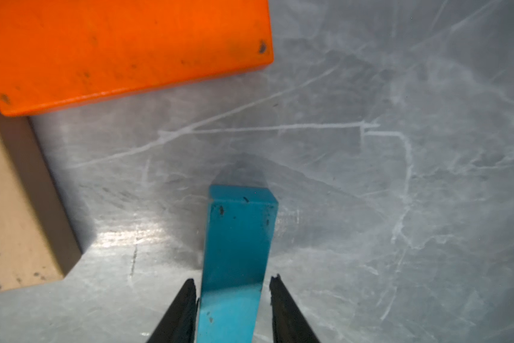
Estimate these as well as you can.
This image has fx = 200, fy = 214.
Measured from the fingertips in the gripper frame, the teal side plank at (243, 208) lies 3 mm right, 42 mm up and 3 mm forward.
Horizontally, the plain tan wooden plank at (14, 236) is offset from the gripper to the left.
For the fingers to point right at the plain tan wooden plank at (14, 236), the wrist-cam view says move up.
